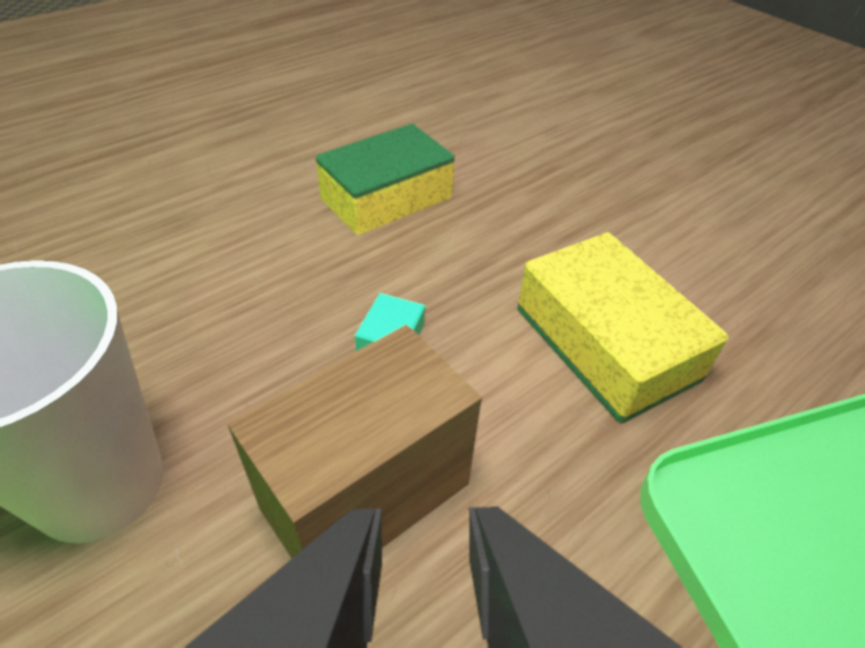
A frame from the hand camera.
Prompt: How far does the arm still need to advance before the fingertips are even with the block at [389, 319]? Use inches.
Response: Close to 7.7 inches.

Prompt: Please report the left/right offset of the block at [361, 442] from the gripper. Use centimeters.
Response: Best guess: 2.4 centimeters to the left.

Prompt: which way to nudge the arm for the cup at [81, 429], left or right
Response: The cup at [81, 429]? left.

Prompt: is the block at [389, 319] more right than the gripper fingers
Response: no

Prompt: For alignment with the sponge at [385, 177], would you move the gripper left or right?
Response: That's left.

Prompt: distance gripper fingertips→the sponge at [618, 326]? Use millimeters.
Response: I'd put it at 201 millimeters.

